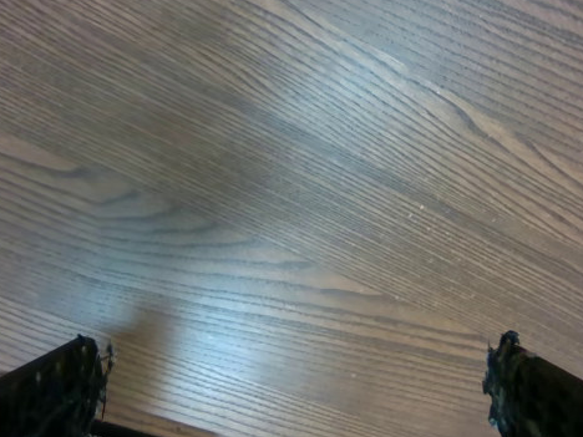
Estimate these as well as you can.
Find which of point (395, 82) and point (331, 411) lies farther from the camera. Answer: Looks like point (331, 411).
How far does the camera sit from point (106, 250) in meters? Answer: 0.307 meters from the camera.
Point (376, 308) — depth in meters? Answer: Somewhere near 0.343 meters.
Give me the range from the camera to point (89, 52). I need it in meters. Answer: Roughly 0.267 meters from the viewpoint.
